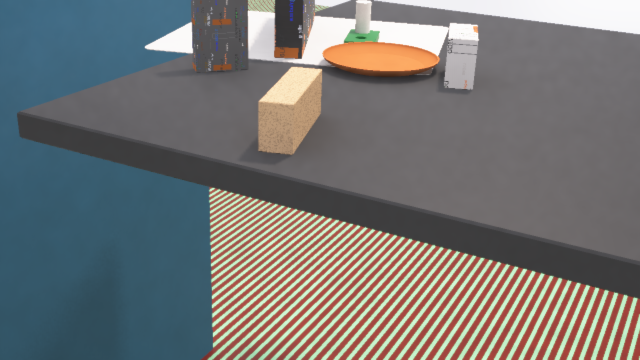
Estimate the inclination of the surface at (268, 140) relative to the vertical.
0 degrees
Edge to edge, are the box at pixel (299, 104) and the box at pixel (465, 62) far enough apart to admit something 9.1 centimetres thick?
yes
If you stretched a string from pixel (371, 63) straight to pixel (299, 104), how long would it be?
31.2 centimetres
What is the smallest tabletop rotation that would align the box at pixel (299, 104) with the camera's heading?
11 degrees
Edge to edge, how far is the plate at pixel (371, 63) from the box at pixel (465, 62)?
0.9 centimetres
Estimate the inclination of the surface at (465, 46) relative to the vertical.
0 degrees
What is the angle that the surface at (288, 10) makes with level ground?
90 degrees
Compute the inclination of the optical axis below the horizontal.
23 degrees
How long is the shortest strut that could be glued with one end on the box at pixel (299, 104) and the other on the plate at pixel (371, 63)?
13.8 centimetres
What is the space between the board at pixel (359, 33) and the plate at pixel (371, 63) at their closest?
0.6 centimetres
